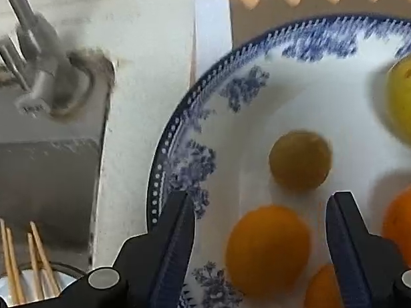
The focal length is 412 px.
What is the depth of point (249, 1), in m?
0.261
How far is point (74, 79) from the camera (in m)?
0.242
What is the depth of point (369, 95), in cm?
21.5
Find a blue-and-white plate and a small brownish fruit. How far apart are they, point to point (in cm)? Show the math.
Blue-and-white plate: at (192, 113), depth ≈ 20.1 cm
Small brownish fruit: at (300, 160), depth ≈ 17.5 cm
Offset across the image ≈ 5.4 cm
Depth offset = 20.1 - 17.5 = 2.6 cm
Total distance = √(offset across the image² + depth offset²) = √(5.4² + 2.6²) = 6.0 cm
